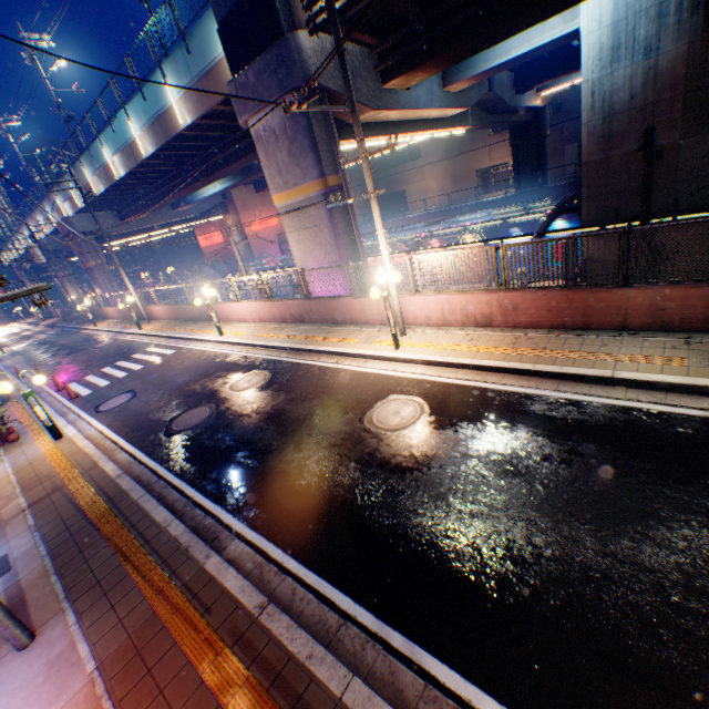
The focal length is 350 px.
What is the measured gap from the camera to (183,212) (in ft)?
129

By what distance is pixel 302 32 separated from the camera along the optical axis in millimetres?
11180

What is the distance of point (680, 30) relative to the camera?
12.4 m

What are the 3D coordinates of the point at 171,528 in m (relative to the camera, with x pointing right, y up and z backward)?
(-3.11, -2.96, -6.01)

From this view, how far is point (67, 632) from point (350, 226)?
535 inches

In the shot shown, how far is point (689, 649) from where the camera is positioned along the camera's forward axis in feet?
10.5

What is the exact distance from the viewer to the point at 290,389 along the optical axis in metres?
10.2

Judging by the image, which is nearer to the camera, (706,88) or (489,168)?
(706,88)

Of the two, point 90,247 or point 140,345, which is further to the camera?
point 90,247

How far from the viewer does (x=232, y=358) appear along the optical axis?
46.1 feet

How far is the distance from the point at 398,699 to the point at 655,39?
803 inches

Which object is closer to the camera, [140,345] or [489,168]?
[140,345]

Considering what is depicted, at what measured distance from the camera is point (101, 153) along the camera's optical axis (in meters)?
23.8

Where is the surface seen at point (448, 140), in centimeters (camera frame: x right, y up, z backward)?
(1285, 2942, -4866)

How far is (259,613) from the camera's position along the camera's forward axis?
170 inches

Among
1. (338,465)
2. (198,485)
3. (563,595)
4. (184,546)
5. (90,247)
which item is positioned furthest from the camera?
(90,247)

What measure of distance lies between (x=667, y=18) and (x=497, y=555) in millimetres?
18836

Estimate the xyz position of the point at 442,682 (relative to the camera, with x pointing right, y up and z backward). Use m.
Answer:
(0.86, -3.19, -3.45)

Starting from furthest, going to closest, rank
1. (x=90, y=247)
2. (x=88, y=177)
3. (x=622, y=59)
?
1. (x=90, y=247)
2. (x=88, y=177)
3. (x=622, y=59)

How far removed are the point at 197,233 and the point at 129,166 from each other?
30.6m

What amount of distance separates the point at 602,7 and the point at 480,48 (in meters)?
5.09

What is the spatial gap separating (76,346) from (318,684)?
29883mm

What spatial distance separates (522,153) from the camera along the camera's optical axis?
3444 cm
